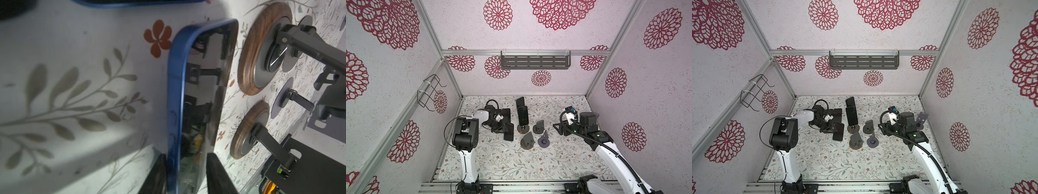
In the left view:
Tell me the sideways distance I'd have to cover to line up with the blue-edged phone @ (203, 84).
right: 10 mm
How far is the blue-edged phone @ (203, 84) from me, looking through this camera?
approx. 99 mm
